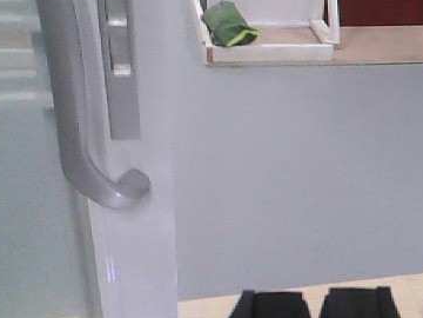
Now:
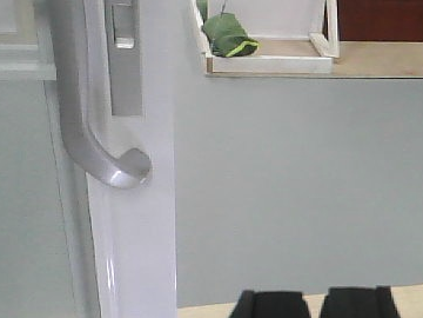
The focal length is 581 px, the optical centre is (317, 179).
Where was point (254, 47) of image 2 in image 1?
[254, 36]
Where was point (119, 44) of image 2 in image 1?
[116, 71]
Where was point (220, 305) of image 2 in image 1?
[223, 297]
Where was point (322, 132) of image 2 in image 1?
[324, 121]
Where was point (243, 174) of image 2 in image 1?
[247, 166]
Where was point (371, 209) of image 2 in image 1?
[374, 198]
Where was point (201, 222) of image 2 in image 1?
[206, 215]
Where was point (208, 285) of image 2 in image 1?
[214, 279]
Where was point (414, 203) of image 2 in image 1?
[416, 191]
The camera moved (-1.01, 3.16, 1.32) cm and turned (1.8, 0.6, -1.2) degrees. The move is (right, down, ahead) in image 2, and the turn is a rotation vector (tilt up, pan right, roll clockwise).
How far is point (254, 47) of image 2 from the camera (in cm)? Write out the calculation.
Same point in image 1: (254, 36)
Lens distortion: small
Corrected for the turn = (254, 36) rotated by (-1.8, -0.6, 1.2) degrees = (251, 54)
Disparity in y = 54 − 47 = 7 px, too small to triangulate
Estimated depth ≈ 275.3 cm
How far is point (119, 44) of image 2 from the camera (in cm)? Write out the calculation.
Same point in image 1: (116, 71)
Lens distortion: small
Corrected for the turn = (116, 71) rotated by (-1.8, -0.6, 1.2) degrees = (112, 85)
Disparity in y = 85 − 44 = 41 px
Pixels from centre = 85 − 179 = -94 px
Depth = (focal length × move down − pixels from centre × move ahead) / disparity = (581 × 3.16 − (-94) × 1.32) / 41 = (1835.96 − (-124.08)) / 41 = 1960.04 / 41 = 47.8 cm
